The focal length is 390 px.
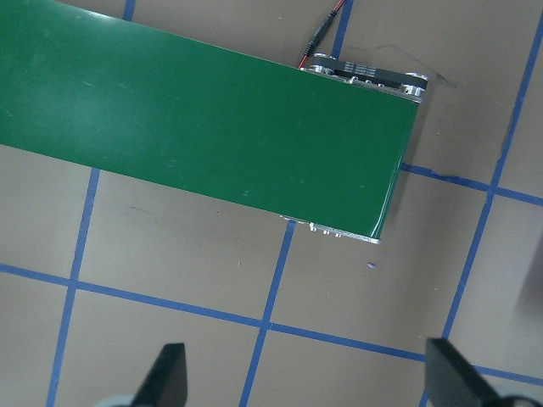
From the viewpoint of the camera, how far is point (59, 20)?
1.245 feet

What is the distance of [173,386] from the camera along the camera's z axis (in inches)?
4.98

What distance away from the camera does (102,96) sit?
39.0 centimetres

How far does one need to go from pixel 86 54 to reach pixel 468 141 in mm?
443

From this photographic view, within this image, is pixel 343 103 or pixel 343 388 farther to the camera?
pixel 343 388

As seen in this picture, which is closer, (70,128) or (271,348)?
(70,128)

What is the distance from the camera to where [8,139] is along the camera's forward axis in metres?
0.389

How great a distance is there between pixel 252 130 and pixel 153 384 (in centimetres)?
31.2

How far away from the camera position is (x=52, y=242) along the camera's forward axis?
0.476 metres

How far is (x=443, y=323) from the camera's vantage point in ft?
1.699

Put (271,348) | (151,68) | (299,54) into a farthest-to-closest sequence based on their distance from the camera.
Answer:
1. (271,348)
2. (299,54)
3. (151,68)

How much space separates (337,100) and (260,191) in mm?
122

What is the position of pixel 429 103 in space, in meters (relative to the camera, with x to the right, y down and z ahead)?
(0.188, -0.121, 0.477)

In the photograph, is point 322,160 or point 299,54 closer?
point 322,160

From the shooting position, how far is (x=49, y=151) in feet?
1.288

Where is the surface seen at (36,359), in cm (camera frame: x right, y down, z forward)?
(-30.3, 19.9, 49.5)

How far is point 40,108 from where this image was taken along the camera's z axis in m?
0.388

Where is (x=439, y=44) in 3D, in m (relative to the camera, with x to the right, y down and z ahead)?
(0.196, -0.190, 0.468)

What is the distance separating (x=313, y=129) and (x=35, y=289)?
1.280ft

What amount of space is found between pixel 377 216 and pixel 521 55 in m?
0.278

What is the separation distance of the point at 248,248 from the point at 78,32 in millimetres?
295

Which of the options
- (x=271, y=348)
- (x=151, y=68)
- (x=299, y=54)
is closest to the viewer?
(x=151, y=68)

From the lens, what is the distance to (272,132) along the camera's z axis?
402 mm
